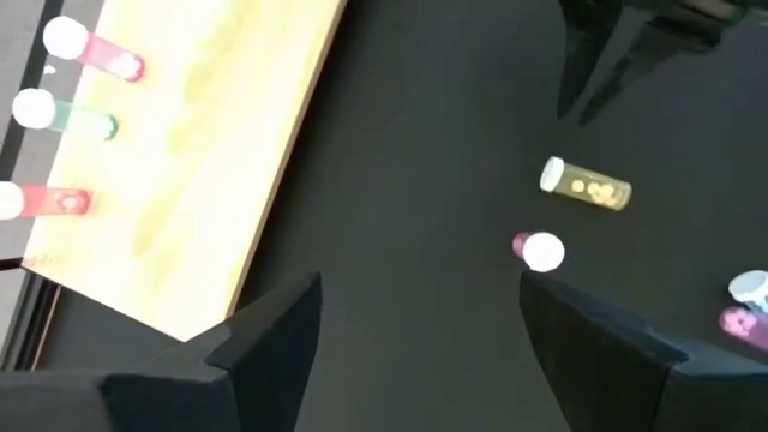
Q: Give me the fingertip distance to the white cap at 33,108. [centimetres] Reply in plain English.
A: The distance from the fingertips to the white cap at 33,108 is 32.8 centimetres.
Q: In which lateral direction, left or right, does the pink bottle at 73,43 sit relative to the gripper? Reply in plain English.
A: Relative to the end effector, the pink bottle at 73,43 falls on the left.
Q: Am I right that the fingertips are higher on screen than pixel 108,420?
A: Yes.
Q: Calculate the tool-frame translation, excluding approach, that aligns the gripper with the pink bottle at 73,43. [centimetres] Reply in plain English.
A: Aligning the claw with the pink bottle at 73,43 in the gripper's own frame takes 23.2 centimetres to the left and 7.9 centimetres up.
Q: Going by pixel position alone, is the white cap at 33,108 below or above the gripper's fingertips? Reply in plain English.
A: The white cap at 33,108 appears above the gripper's fingertips in the image.
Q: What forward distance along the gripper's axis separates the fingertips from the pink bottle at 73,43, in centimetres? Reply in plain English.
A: Only counting the approach direction, the pink bottle at 73,43 is forward of the fingertip plane by 20.0 centimetres.
